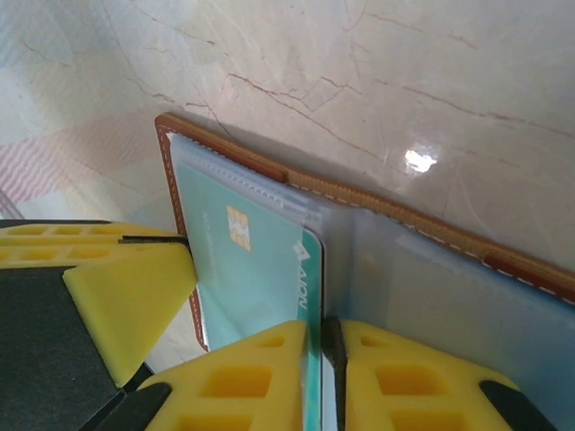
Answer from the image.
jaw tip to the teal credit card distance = 1 inch
